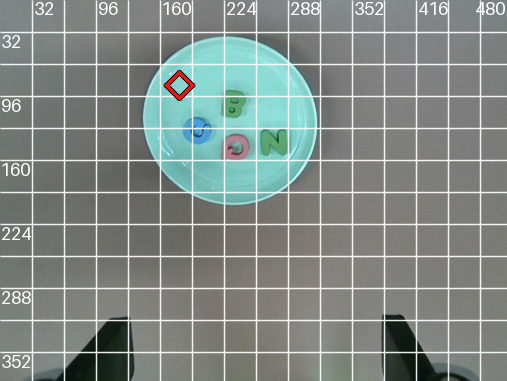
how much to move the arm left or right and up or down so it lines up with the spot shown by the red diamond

10.8 cm left, 11.7 cm up

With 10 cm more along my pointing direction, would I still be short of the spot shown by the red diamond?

yes

